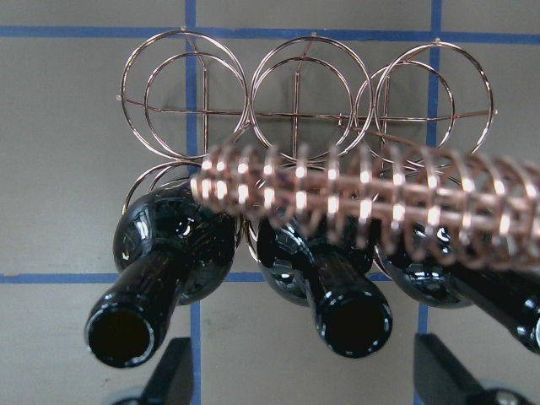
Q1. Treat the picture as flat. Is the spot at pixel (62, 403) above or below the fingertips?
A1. below

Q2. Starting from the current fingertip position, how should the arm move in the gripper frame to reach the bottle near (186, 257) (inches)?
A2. 2.2 to the left / 1.0 up / 1.7 forward

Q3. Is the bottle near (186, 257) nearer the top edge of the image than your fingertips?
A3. yes

